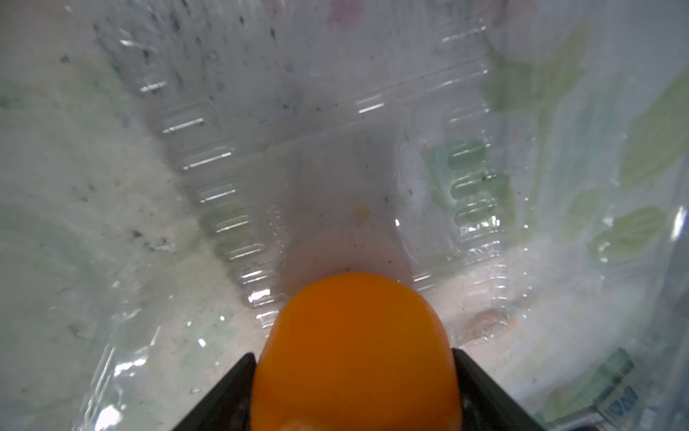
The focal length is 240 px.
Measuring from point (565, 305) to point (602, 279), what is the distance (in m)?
0.022

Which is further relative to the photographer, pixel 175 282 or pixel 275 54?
pixel 175 282

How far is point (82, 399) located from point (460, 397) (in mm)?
182

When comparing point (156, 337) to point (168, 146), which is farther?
point (156, 337)

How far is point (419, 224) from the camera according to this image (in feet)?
0.341

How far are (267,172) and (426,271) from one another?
8.1 cm

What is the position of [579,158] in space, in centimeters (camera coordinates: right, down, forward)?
(9.6, -2.4, 10.0)

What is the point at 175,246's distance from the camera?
9.9 cm

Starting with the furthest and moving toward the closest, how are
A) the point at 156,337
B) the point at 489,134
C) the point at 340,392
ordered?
the point at 156,337
the point at 489,134
the point at 340,392

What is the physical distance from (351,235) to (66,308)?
0.127m

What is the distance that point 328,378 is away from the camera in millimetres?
69

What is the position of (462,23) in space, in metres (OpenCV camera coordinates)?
(0.038, -0.061, 0.079)

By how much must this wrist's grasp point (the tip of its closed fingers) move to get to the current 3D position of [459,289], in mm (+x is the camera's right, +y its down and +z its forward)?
(55, -20, 23)

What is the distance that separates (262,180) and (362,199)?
0.129ft

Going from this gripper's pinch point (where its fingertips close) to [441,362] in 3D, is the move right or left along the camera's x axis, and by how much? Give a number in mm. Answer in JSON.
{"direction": "right", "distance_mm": 29}

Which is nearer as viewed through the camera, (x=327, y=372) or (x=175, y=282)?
(x=327, y=372)

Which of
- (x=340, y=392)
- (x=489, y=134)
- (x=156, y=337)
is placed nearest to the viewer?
(x=340, y=392)

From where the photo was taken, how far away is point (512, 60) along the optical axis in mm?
84

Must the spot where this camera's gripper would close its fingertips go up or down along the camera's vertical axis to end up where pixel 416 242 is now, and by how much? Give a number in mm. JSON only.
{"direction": "up", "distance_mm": 42}

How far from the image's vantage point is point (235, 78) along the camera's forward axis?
8.0 cm

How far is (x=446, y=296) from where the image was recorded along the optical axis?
11.9cm

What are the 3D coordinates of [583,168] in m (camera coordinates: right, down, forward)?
(0.100, -0.021, 0.102)

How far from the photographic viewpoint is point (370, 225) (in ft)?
0.336

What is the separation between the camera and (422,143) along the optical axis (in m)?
0.092

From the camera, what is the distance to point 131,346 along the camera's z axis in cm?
11.5

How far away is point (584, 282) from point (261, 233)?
0.162 meters

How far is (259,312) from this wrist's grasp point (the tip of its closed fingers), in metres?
0.047
